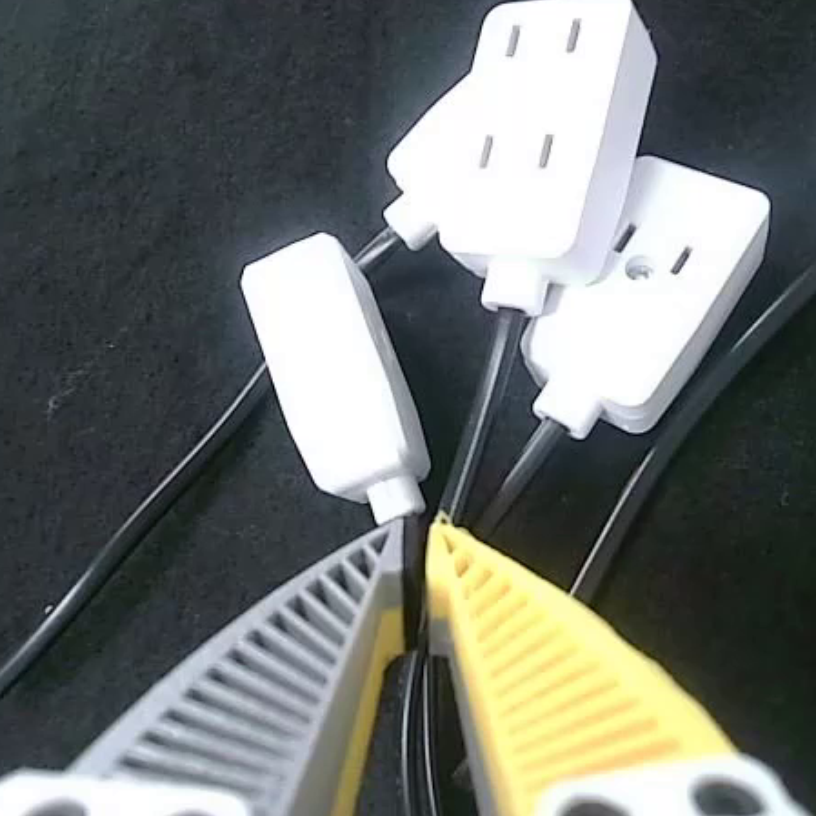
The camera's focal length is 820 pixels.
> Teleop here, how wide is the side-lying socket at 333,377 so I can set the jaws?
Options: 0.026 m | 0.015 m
0.026 m
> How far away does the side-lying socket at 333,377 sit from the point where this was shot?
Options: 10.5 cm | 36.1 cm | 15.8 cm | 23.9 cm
15.8 cm
